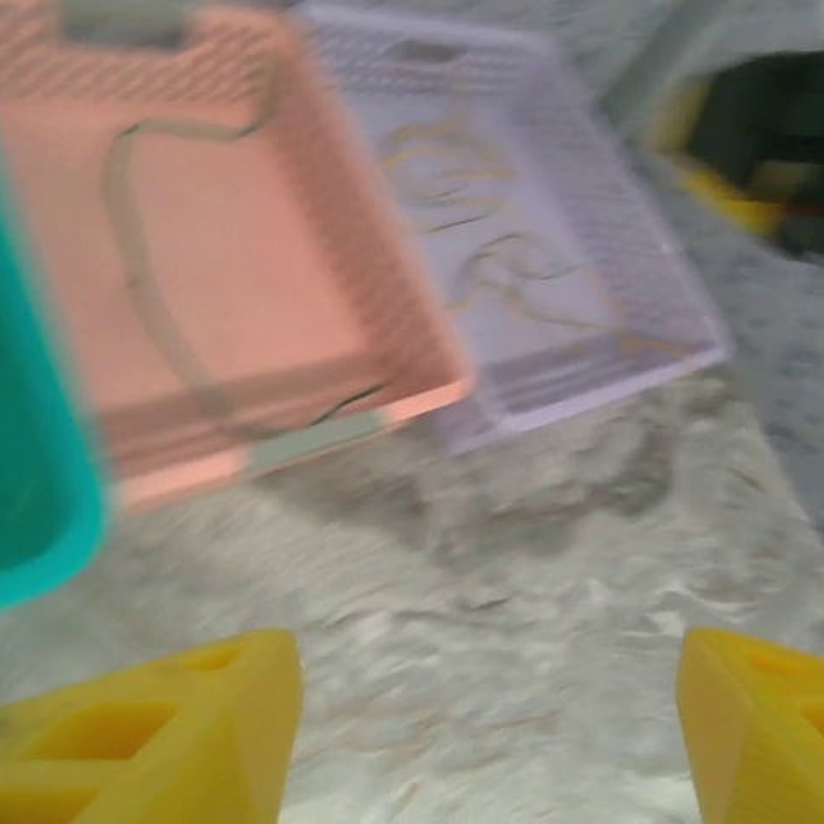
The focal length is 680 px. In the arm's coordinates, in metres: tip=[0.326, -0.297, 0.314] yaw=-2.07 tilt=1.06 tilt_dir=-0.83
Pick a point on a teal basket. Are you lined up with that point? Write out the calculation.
Teal basket: at (11, 484)
Where the gripper would land if it went straight down: (180, 760)
Error right in the picture ≈ -0.100 m
Error up in the picture ≈ 0.107 m
Picture right, in the arm's axes = (cos(yaw), sin(yaw)) = (cos(-2.07), sin(-2.07)) = (-0.479, -0.878)
Picture up, in the arm's axes = (-sin(yaw), cos(yaw)) = (0.878, -0.479)
Move = error right × picture right + error up × picture up = -0.100 × (-0.479, -0.878) + 0.107 × (0.878, -0.479) = (0.142, 0.037) m
Goal = tip + move = (0.326, -0.297) + (0.142, 0.037) = (0.468, -0.260) m
Distance to move = √(0.142² + 0.037²) = 0.147 m
Lined up (within 0.02 m)? 0.147 ≥ 0.02, so no
